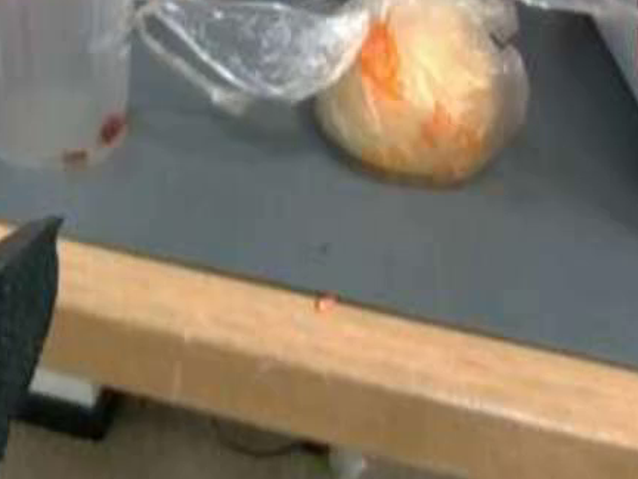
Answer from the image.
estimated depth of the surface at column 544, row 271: 0.25m.
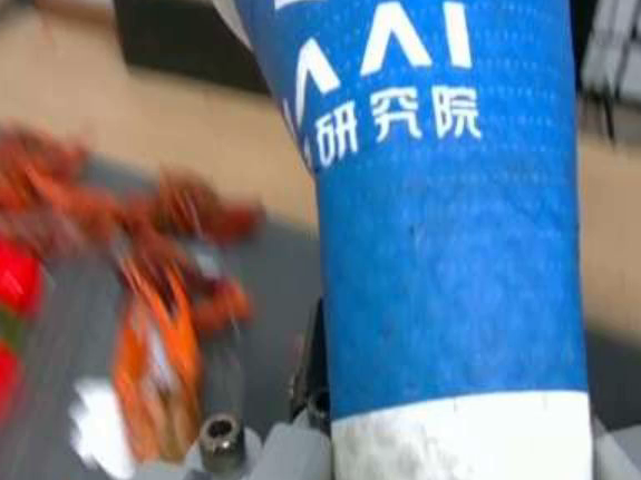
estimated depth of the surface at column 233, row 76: 0.57m.
